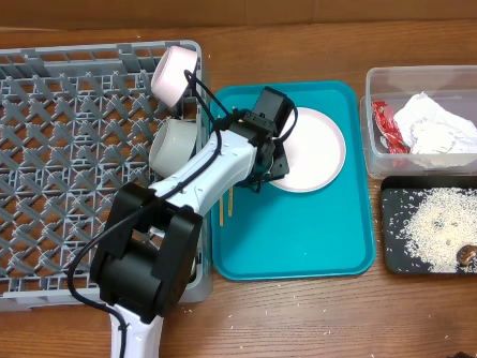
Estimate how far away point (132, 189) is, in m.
0.513
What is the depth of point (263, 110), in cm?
73.1
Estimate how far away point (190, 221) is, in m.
0.496
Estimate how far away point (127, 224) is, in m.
0.505
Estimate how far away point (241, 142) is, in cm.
63.8
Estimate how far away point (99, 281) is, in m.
0.531
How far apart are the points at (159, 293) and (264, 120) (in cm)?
32.8
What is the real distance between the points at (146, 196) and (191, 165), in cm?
8.5
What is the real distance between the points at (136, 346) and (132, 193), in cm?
19.9
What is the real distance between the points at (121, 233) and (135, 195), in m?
0.042
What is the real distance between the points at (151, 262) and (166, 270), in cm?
3.0
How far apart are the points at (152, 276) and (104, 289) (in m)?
0.067
